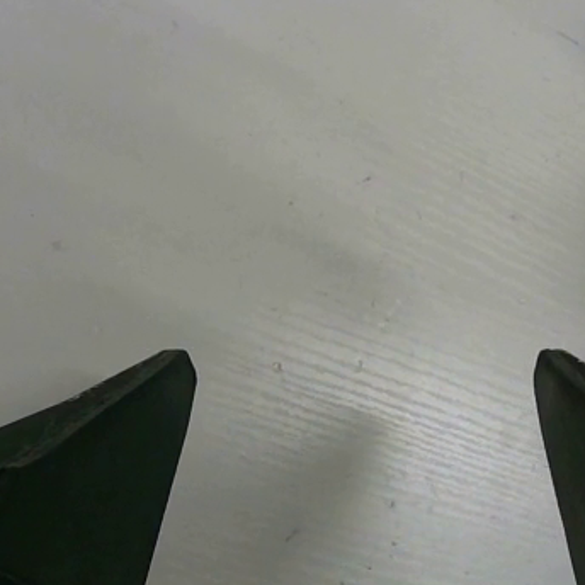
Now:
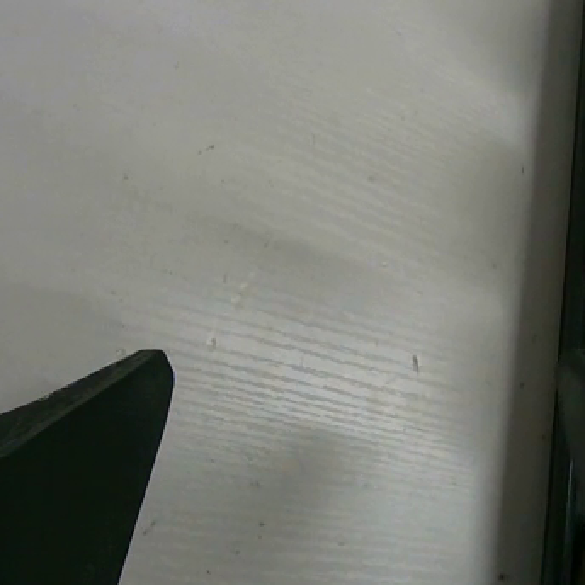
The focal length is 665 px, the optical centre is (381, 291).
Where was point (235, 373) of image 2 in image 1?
[377, 394]
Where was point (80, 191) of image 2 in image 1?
[250, 213]
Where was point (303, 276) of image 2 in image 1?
[445, 307]
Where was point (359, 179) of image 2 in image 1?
[502, 217]
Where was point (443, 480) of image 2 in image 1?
hidden
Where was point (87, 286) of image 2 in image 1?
[251, 301]
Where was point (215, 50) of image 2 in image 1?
[375, 88]
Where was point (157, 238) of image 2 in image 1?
[314, 261]
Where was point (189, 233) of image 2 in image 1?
[343, 259]
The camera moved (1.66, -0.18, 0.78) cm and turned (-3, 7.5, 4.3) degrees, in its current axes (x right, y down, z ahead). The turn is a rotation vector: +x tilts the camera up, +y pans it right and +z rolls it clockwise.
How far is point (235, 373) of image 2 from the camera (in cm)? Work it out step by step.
Same point in image 1: (377, 394)
Lens distortion: small
Without the rotation = (377, 394) rotated by (3, -7.5, -4.3) degrees = (296, 363)
Shift in x = 296 - 235 = 61 px
Pixels from centre = 296 - 381 = -85 px
Depth = (focal length * move right - pixels from centre * move ahead) / shift = (665 * 1.66 - (-85) * 0.78) / 61 = (1103.9 - (-66.3)) / 61 = 1170.2 / 61 = 19.2 cm
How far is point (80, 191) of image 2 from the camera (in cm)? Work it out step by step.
Same point in image 1: (250, 213)
Lens distortion: small
Without the rotation = (250, 213) rotated by (3, -7.5, -4.3) degrees = (148, 188)
Shift in x = 148 - 80 = 68 px
Pixels from centre = 148 - 381 = -233 px
Depth = (focal length * move right - pixels from centre * move ahead) / shift = (665 * 1.66 - (-233) * 0.78) / 68 = (1103.9 - (-181.74)) / 68 = 1285.64 / 68 = 18.9 cm
